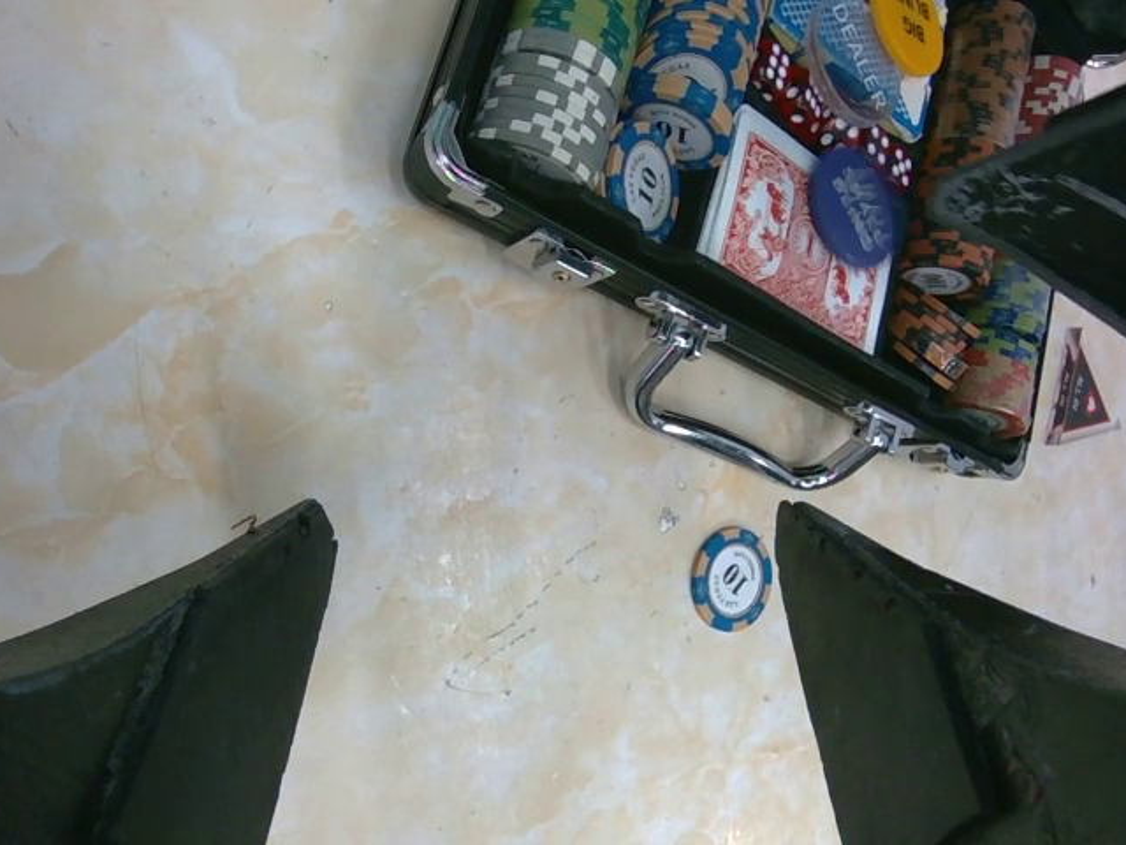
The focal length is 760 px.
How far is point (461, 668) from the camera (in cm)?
23.8
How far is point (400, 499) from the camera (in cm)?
22.9
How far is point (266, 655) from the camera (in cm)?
11.4
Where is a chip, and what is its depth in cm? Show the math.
Location: (734, 567)
Edge pixels: (731, 529), (731, 631)
Size in the image = 631 - 529 = 102 px
True size ≈ 3.9 cm
Depth = focal length * true size / size in the image = 760 * 3.9 / 102 = 29.1 cm
